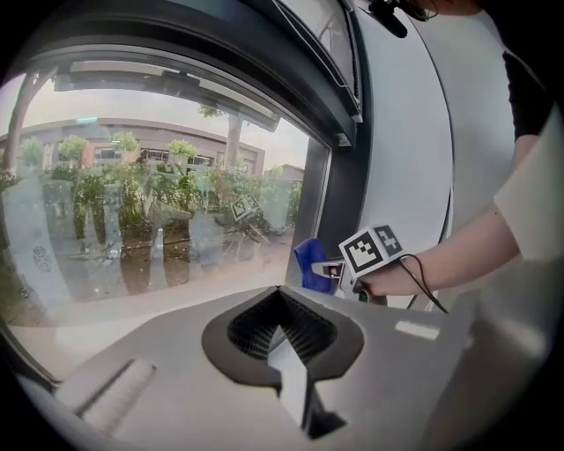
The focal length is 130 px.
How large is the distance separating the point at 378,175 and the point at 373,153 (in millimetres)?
74

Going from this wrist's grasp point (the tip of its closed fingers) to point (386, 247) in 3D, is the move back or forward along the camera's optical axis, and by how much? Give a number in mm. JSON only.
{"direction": "forward", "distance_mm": 59}

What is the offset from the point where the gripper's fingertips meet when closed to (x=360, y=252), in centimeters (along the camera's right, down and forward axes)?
(12.0, -0.8, 8.2)

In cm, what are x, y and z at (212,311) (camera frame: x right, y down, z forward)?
(-4.0, 5.2, 6.5)

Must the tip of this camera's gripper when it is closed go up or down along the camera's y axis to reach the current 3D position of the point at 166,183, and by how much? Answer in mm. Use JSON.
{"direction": "up", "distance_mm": 116}

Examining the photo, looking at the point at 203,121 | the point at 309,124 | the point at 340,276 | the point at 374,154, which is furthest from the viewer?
the point at 374,154

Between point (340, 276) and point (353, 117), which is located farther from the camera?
point (353, 117)

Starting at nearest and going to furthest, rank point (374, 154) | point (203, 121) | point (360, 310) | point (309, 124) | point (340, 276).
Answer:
point (360, 310) < point (203, 121) < point (340, 276) < point (309, 124) < point (374, 154)

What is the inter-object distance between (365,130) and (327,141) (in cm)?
12.6

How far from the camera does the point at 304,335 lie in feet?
0.242

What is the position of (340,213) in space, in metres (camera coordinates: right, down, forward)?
(0.191, -0.032, 0.402)

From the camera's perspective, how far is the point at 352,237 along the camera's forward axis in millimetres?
208

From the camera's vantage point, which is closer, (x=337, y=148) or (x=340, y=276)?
(x=340, y=276)

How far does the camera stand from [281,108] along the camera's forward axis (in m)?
0.216

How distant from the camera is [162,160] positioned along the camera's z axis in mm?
151

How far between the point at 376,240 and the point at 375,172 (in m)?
0.289

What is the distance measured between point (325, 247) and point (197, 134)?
46.0cm

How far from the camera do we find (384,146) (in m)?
0.312

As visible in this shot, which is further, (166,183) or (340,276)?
(340,276)

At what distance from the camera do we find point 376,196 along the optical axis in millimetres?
351

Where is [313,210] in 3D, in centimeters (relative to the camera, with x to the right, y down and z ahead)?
(11.1, -4.3, 44.2)

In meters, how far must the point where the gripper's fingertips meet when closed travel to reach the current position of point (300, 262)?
0.223

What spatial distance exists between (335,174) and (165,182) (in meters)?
0.432

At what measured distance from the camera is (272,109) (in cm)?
21.9

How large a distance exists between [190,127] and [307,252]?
0.346 metres

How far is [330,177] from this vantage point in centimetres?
40.4

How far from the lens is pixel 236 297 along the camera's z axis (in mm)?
86
